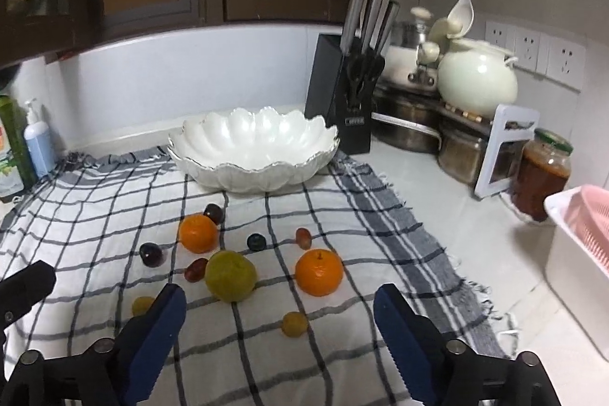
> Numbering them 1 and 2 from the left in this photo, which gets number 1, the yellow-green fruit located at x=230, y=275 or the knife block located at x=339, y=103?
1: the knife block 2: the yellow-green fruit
2
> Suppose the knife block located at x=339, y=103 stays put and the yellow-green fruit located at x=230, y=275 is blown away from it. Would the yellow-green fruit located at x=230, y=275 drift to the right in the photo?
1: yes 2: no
2
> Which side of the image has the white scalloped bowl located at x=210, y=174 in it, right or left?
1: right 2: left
2
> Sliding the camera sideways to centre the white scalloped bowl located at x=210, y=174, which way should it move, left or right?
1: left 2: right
1
